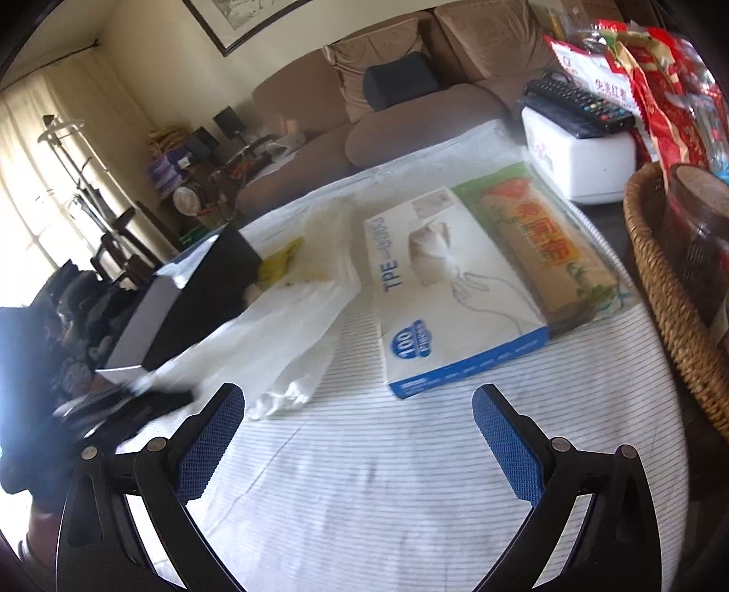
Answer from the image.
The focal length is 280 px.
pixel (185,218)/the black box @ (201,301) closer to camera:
black box @ (201,301)
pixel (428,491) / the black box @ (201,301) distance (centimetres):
34.4
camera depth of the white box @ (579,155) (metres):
0.195
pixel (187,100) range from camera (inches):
53.8
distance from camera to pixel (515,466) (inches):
2.7
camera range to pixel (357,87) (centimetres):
109.1
